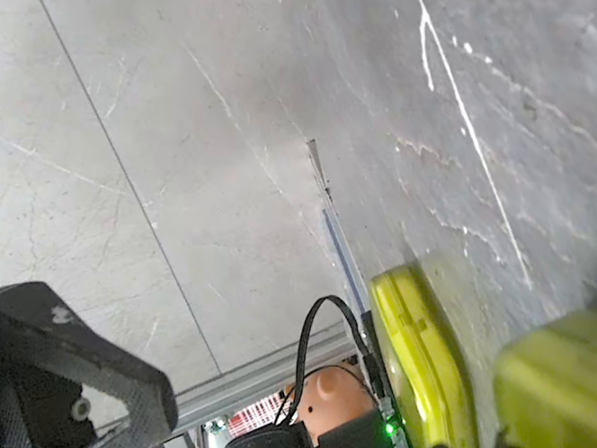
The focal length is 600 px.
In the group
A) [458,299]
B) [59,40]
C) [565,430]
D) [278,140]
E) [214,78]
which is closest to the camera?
[565,430]

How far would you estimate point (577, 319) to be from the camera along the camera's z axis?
0.100 m

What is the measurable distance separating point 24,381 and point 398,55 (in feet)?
0.495

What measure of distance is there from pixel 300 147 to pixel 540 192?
57.6 centimetres

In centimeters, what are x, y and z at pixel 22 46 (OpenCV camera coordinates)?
(-21.4, -14.0, 56.9)

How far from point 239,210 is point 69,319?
1.612 feet

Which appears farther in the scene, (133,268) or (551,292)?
(133,268)

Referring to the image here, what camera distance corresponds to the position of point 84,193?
664mm

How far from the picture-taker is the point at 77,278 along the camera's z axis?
721mm

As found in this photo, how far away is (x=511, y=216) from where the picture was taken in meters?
0.128

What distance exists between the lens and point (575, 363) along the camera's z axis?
0.281ft

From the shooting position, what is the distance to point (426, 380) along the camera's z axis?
23.2cm

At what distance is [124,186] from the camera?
66.8 cm

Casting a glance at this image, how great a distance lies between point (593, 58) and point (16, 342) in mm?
199

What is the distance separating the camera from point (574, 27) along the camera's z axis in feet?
0.251

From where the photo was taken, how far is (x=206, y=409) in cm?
83.3

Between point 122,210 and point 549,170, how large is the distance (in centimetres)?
61.9

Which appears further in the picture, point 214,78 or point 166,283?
point 166,283

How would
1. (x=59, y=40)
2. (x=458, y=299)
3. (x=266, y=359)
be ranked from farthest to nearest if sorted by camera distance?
1. (x=266, y=359)
2. (x=59, y=40)
3. (x=458, y=299)

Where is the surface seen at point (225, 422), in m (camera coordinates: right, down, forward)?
(-0.073, 0.215, 0.824)

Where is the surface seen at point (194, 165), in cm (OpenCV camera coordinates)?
(-9.6, -5.9, 66.7)

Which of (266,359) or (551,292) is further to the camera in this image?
(266,359)

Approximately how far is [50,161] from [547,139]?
0.598 m
